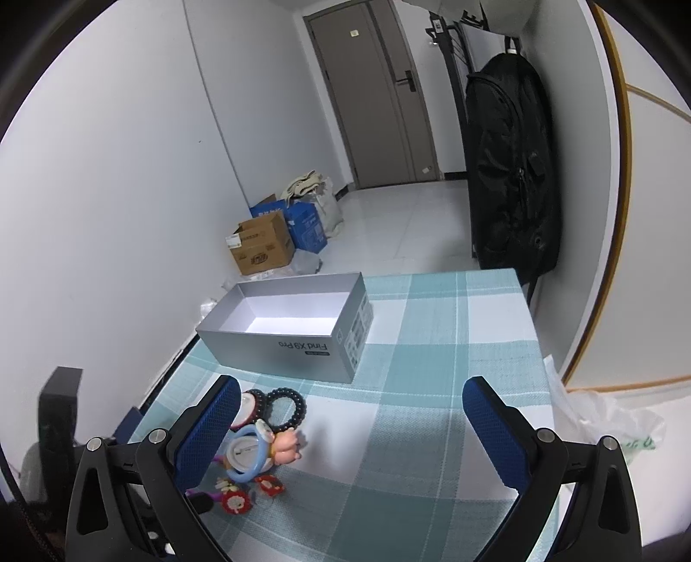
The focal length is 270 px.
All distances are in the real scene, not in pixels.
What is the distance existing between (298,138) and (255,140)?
0.504 meters

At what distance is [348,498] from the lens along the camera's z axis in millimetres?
151

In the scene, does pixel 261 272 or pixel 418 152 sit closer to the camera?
pixel 261 272

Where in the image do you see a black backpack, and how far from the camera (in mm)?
(514, 182), 334 mm

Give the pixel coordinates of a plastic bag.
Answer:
(605, 428)

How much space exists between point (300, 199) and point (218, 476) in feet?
4.878

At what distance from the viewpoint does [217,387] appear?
8.9cm

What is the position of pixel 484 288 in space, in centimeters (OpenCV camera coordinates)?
(15.8, -1.4, 29.1)

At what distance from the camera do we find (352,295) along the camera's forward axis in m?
0.251

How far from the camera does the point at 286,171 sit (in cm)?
162.2

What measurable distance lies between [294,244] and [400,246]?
0.556 meters

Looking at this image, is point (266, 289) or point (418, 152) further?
point (418, 152)

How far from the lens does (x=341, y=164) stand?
2359 millimetres

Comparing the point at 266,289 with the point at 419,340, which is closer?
the point at 419,340

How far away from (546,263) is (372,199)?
1903mm

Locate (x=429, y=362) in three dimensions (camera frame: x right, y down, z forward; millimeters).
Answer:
(70, 57, 234)

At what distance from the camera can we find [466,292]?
0.296 metres

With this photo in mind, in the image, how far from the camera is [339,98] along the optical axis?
1.946m

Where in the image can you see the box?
(285, 333)

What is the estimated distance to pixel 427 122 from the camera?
1872 millimetres
